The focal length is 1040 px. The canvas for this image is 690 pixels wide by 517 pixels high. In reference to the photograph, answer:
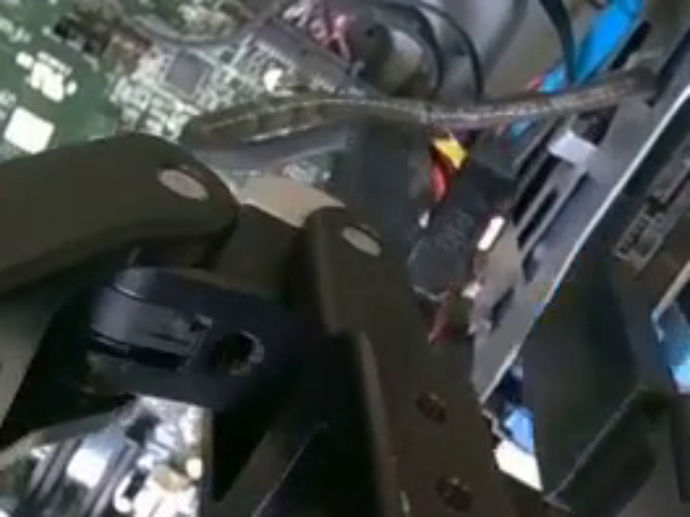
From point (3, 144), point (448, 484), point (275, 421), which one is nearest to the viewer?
point (448, 484)

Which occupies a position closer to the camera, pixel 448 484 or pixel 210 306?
pixel 448 484

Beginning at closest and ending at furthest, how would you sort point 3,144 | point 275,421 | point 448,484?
point 448,484 → point 275,421 → point 3,144

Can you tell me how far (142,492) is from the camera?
0.388 meters

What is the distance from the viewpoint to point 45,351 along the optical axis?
10.2 cm

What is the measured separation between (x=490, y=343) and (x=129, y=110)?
0.544ft

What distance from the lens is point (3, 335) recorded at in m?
0.093

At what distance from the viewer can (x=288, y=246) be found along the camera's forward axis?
0.117 m

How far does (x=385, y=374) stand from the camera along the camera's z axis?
9.4 centimetres

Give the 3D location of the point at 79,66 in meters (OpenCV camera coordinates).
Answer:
(-0.086, -0.063, 0.349)

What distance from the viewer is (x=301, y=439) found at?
0.100 metres

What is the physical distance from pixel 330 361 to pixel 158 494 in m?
0.301

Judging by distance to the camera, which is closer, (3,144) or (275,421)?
(275,421)

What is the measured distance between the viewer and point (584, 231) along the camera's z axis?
0.725ft

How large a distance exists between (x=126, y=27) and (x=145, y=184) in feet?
0.818

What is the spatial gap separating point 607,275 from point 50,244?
0.085m

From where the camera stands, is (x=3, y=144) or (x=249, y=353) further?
(x=3, y=144)

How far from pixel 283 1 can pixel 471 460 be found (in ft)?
0.861

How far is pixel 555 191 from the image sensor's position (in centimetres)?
26.4

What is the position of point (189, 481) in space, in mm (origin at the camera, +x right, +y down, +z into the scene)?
(-57, 82, 387)

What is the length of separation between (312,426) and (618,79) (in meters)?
0.147

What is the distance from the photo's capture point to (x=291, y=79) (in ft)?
1.119

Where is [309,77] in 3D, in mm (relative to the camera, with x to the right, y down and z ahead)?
(-11, -59, 339)
